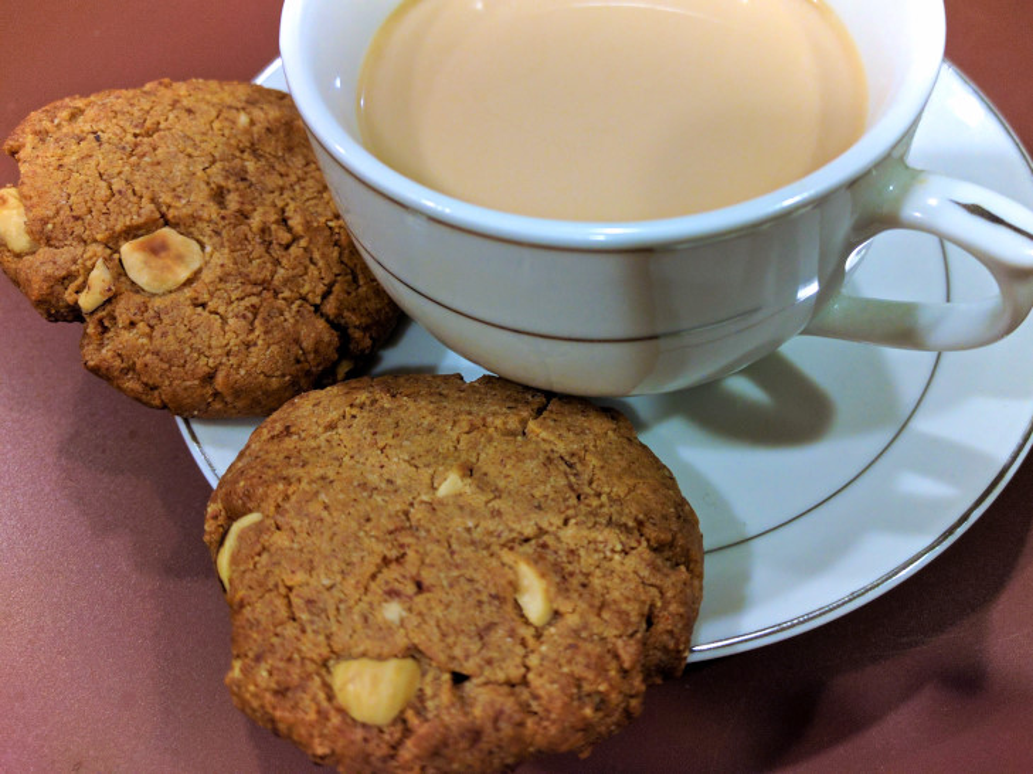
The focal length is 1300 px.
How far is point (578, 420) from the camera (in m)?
0.213
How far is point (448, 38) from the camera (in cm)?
23.6
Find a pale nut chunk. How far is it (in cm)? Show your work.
Location: (374, 688)
Edges: (333, 691), (418, 683)
Span in the image = sqrt((418 - 333)^2 + (691 - 683)^2) = 85 px
Actual span ≈ 1.2 cm
Distance from the camera = focal length * actual span / span in the image = 1300 * 1.2 / 85 = 18.4 cm
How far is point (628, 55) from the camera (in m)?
0.228
